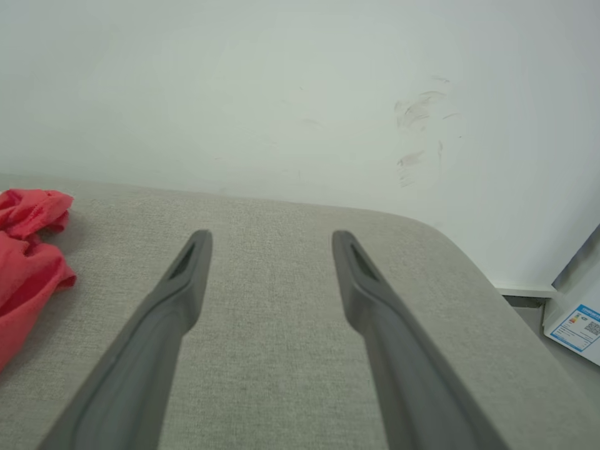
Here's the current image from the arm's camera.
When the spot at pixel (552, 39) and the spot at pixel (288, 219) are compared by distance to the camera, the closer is the spot at pixel (288, 219).
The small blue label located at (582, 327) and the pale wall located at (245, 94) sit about 35.4 inches from each other.
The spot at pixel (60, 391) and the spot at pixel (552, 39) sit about 30.9 inches from each other.
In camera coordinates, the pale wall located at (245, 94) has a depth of 19.9 inches.
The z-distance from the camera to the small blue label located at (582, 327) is 28.8 inches.
